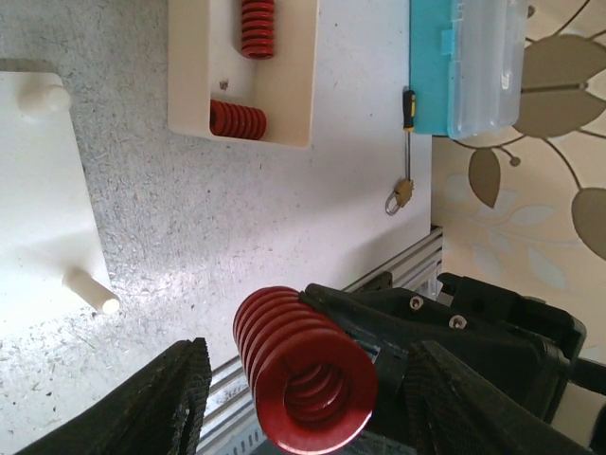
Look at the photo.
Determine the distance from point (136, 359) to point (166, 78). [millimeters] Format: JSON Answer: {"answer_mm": 239}
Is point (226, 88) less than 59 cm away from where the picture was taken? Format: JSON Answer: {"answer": true}
